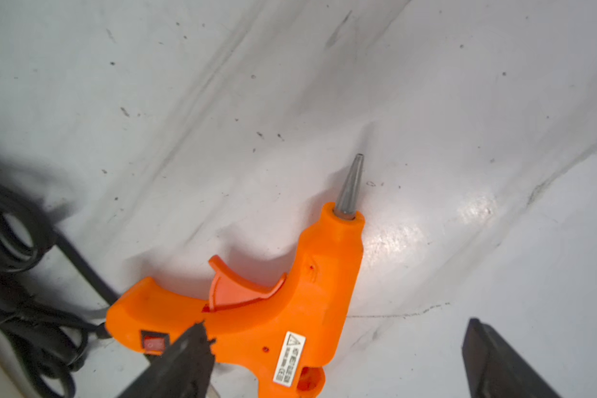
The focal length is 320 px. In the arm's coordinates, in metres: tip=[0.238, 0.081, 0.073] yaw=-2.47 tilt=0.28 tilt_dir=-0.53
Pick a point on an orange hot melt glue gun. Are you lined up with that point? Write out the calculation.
Orange hot melt glue gun: pixel (281, 308)
Spot straight below the gripper: (353, 272)
Error right in the picture: about -0.030 m
Error up in the picture: about -0.017 m
Picture right, in the arm's axes = (cos(yaw), sin(yaw)) = (cos(-2.47), sin(-2.47)) = (-0.783, -0.622)
Picture up, in the arm's axes = (-sin(yaw), cos(yaw)) = (0.622, -0.783)
Move = error right * picture right + error up * picture up = -0.030 * (-0.783, -0.622) + (-0.017) * (0.622, -0.783) = (0.013, 0.032) m
Goal = tip + move = (0.238, 0.081) + (0.013, 0.032) = (0.251, 0.113) m
Distance to move = sqrt(0.013^2 + 0.032^2) = 0.035 m
Lined up (within 0.02 m)? 0.035 >= 0.02, so no
